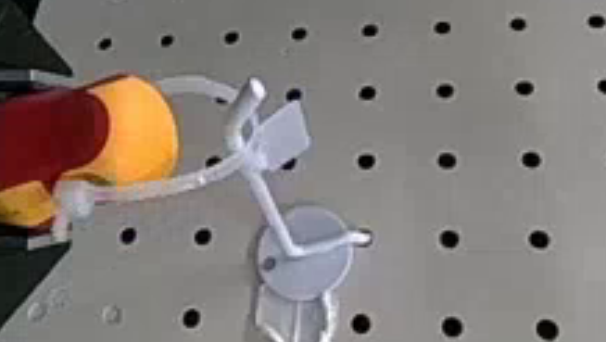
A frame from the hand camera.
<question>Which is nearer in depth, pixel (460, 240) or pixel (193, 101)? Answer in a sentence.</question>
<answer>Pixel (460, 240) is nearer the lens.</answer>
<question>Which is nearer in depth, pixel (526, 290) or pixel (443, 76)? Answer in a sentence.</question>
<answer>Pixel (526, 290) is nearer the lens.</answer>
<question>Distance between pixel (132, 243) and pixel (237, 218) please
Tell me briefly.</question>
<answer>Straight line: 4 cm.</answer>
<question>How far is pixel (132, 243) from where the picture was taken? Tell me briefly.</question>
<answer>23 cm or so.</answer>
